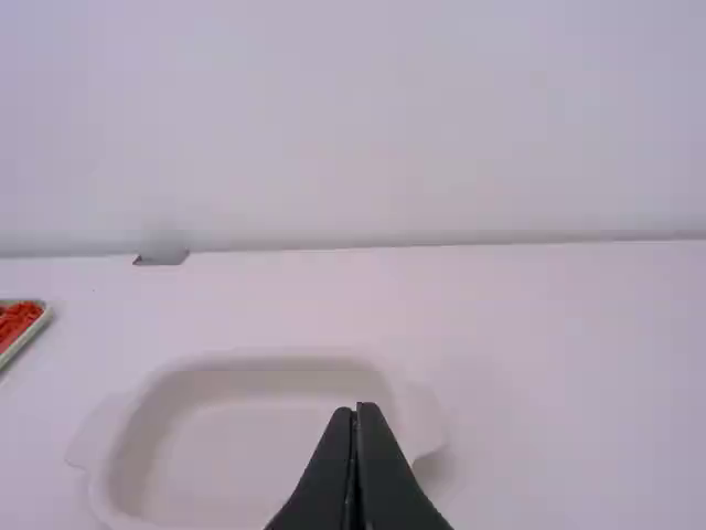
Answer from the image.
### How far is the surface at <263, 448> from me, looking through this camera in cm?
31.4 cm.

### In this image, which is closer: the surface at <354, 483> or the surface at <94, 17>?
The surface at <354, 483>.

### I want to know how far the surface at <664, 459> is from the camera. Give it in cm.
About 30.4 cm.

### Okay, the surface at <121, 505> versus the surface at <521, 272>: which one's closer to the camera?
Going with the surface at <121, 505>.

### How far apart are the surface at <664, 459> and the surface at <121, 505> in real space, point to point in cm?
I'd say 36.2 cm.

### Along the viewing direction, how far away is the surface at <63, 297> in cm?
49.2 cm from the camera.

